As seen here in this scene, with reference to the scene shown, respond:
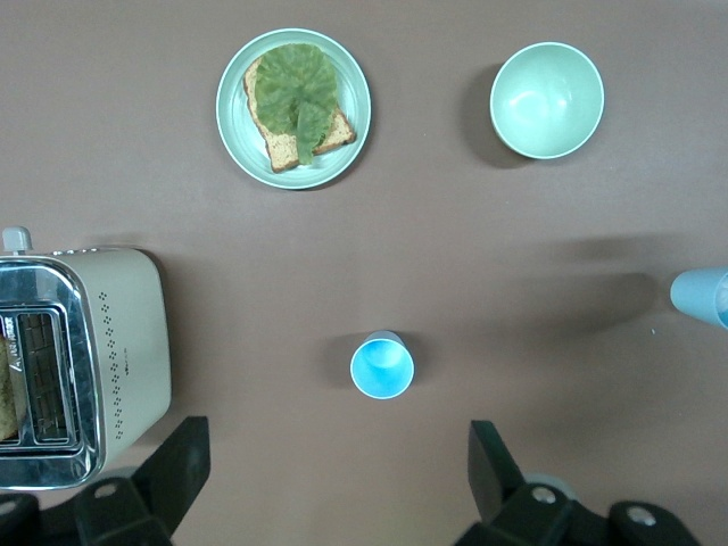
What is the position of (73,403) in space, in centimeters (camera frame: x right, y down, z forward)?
(-30.9, 13.2, 45.9)

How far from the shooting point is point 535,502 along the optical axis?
103mm

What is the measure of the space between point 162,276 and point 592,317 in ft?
1.974

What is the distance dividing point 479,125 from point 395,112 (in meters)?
0.112

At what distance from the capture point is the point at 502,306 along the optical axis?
609 mm

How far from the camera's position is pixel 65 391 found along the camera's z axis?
0.458m

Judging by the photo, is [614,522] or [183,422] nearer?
[614,522]

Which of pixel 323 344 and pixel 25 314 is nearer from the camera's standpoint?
pixel 25 314

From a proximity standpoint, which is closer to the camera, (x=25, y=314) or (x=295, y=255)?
(x=25, y=314)

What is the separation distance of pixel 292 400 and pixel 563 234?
0.443 metres

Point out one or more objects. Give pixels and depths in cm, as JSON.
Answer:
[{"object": "held cup", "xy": [703, 299], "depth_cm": 51.0}]

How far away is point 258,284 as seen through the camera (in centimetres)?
61.4

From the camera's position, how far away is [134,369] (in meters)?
0.521

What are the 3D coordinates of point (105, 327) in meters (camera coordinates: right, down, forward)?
(-0.283, 0.053, 0.472)

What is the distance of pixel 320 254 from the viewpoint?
606mm

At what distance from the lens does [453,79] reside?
572 millimetres

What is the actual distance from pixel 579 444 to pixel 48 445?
67.0 cm

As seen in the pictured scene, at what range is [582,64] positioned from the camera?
1.721 ft
